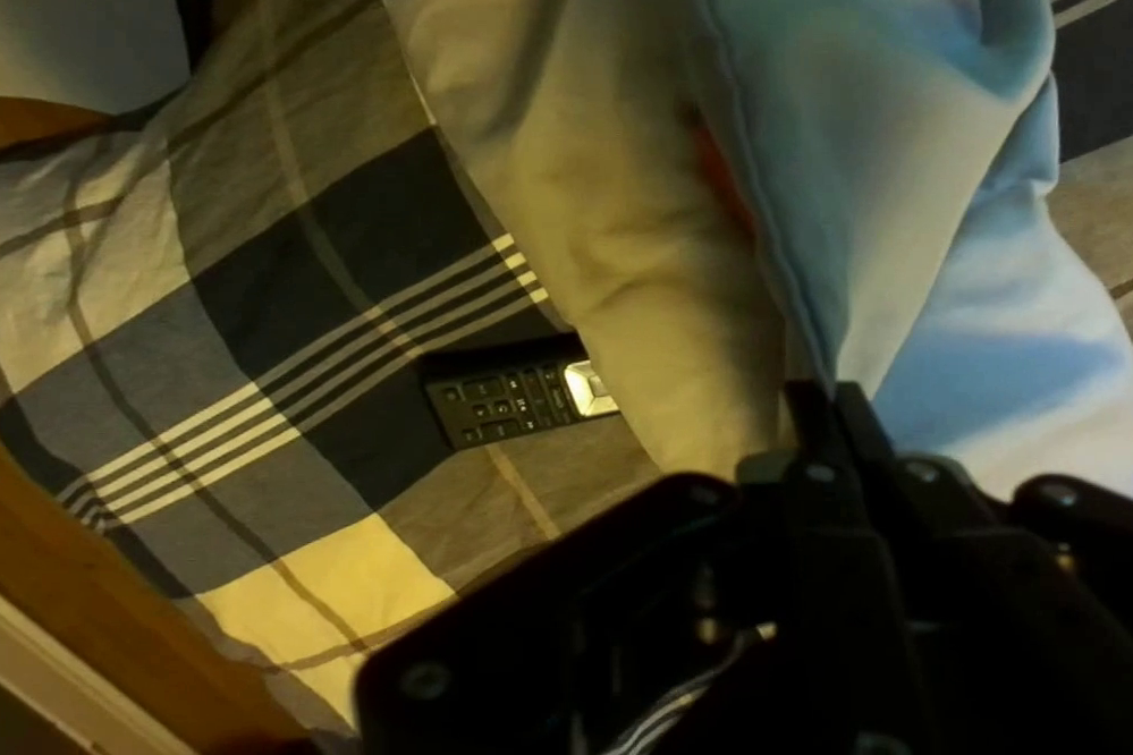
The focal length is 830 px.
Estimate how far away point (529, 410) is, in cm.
42.5
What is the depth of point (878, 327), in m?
0.17
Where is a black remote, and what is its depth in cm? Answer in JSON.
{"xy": [506, 399], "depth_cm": 42.3}
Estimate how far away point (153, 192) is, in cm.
44.1
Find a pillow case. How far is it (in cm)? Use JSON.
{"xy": [931, 164], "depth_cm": 17.8}
